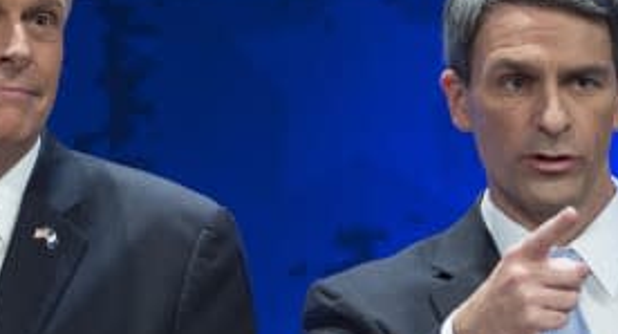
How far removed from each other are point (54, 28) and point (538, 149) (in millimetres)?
785

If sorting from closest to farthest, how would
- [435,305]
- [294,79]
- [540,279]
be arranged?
[540,279]
[435,305]
[294,79]

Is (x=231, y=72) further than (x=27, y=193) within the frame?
Yes

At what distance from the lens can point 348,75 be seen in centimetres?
832

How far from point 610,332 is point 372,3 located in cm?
226

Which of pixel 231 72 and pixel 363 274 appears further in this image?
pixel 231 72

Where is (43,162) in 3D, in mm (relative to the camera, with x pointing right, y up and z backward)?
(-396, 7, -6407)

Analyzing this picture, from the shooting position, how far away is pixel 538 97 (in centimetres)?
619

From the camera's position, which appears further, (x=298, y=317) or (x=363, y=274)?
(x=298, y=317)

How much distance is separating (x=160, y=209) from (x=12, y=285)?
1.14 ft

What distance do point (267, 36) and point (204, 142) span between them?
0.82 ft

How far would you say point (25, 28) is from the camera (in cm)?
634

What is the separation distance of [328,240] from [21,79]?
214 centimetres

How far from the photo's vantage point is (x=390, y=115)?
8.29 meters

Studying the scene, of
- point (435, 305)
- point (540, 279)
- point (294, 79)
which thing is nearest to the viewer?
point (540, 279)

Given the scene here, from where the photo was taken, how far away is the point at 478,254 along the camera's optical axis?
634 cm

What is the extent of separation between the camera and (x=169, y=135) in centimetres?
849

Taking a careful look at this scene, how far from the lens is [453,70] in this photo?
649 centimetres

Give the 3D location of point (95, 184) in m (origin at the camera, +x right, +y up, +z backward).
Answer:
(-0.32, -0.03, -6.37)

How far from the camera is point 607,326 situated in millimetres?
6179

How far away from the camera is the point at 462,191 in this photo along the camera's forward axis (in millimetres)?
8261

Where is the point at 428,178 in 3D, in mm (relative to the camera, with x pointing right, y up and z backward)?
(230, -22, -8267)

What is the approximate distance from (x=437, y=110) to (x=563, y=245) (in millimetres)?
1978
